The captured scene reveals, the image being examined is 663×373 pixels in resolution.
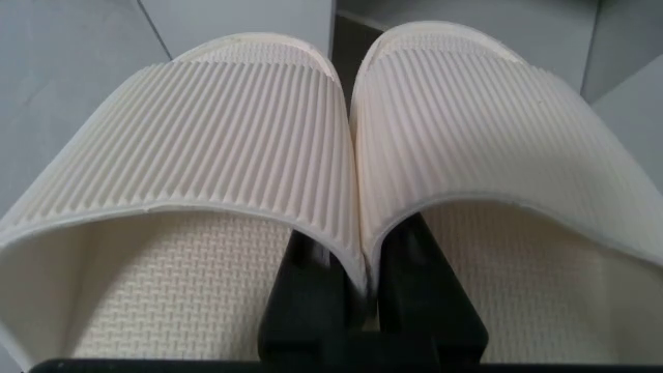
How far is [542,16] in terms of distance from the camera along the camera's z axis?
0.43 m

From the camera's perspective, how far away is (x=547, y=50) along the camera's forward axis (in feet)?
1.38

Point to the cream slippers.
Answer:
[238,145]
